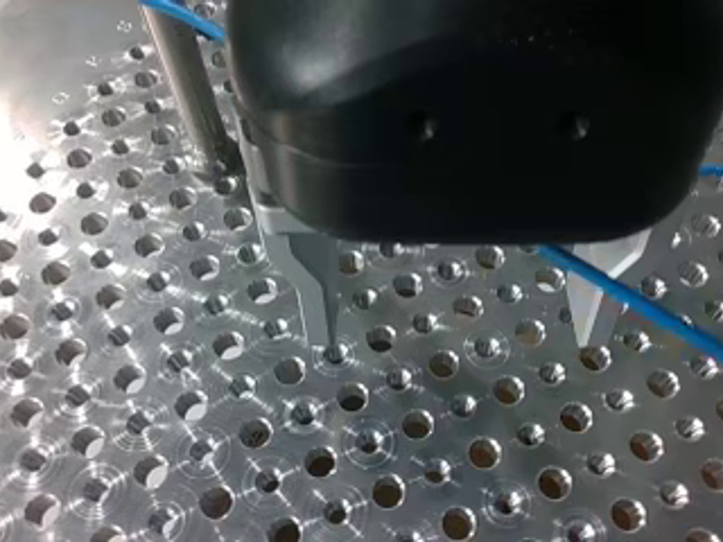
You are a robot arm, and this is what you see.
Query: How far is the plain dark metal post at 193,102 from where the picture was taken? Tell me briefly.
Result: 8.4 inches from the camera.
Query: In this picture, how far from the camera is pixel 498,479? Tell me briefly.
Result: Roughly 7.2 inches.
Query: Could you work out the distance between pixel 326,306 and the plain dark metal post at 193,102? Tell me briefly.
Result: approx 3.4 inches
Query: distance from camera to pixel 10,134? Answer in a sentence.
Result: It's about 9.8 inches away.
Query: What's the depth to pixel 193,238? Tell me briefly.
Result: 8.9 inches.
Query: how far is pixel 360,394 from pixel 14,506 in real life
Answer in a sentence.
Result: It's about 3.7 inches.
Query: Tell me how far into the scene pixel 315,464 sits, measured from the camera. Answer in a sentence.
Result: I'd estimate 7.5 inches.
